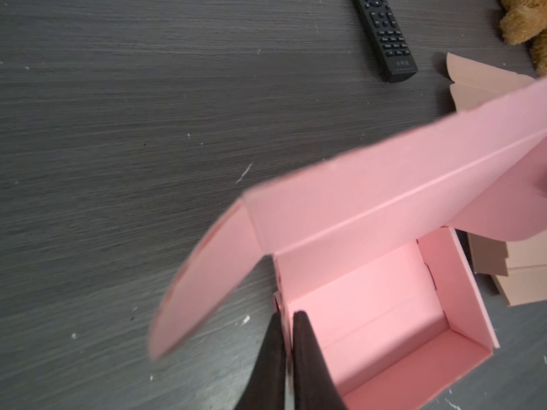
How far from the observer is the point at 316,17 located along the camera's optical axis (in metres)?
0.259

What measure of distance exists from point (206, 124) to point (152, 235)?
0.328 ft

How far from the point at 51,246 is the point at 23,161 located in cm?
6.1

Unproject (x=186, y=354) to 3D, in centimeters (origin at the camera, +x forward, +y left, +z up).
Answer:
(18.1, 6.4, -10.4)

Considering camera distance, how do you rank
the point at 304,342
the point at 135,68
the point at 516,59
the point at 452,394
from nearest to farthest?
1. the point at 304,342
2. the point at 135,68
3. the point at 452,394
4. the point at 516,59

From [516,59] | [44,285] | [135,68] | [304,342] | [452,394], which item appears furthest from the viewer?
[516,59]

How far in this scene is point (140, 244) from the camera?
18.4 cm

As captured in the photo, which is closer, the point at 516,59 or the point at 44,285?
the point at 44,285

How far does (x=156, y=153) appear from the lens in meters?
0.196

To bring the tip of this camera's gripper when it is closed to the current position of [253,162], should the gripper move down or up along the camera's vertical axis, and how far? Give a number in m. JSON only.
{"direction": "up", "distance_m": 0.085}

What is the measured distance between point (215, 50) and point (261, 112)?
72 mm

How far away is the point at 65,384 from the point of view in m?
0.163

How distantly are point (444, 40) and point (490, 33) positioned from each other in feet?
0.400

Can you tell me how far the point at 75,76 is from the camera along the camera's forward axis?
19.0 centimetres

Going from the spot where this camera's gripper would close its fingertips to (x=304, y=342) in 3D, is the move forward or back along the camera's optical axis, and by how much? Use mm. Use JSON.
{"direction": "back", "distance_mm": 21}

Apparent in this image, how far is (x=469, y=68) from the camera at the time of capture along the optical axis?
30.9 cm

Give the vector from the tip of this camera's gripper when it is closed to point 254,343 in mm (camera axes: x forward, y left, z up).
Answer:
(97, 20, -59)

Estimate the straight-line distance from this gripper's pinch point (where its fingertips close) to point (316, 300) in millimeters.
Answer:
114

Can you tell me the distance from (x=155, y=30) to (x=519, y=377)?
0.522 metres

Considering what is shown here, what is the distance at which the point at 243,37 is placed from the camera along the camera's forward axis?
0.233 m

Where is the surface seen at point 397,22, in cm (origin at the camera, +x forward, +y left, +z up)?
(26.5, -15.3, 21.1)

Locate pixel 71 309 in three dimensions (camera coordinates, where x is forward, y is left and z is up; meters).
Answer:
(0.169, 0.137, -0.067)

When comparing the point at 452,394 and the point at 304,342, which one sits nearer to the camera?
the point at 304,342

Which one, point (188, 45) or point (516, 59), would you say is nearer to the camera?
point (188, 45)

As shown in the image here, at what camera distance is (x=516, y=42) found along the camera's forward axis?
1.123ft

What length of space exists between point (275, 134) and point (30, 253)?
201 millimetres

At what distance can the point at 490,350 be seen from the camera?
184mm
